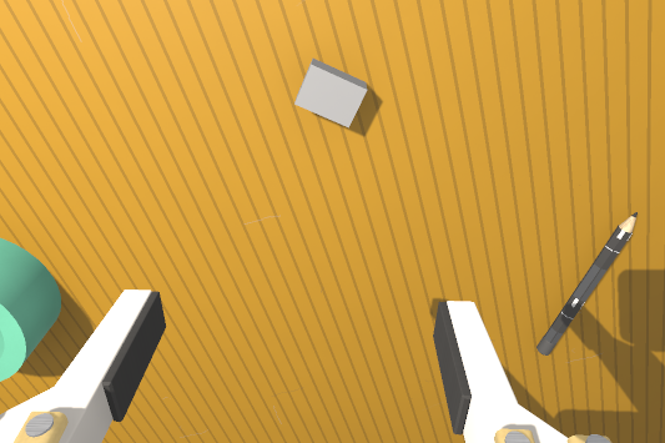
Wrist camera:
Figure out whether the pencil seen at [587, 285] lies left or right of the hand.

Right, judging by the image.

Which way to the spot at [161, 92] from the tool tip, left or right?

Left, that's it.

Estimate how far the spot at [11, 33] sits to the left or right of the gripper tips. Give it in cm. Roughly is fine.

It's 19 cm to the left.

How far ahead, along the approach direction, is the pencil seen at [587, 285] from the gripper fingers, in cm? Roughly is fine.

About 19 cm along the axis.

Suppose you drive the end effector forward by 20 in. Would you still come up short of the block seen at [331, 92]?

no

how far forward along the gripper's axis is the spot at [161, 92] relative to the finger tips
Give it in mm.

195 mm.

